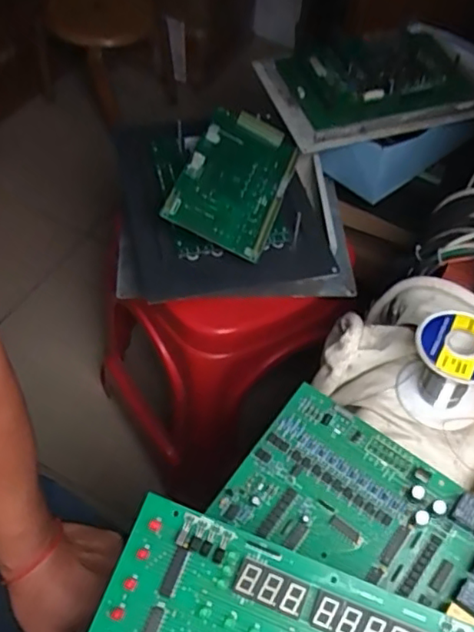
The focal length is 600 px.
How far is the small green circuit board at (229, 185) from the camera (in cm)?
71.9
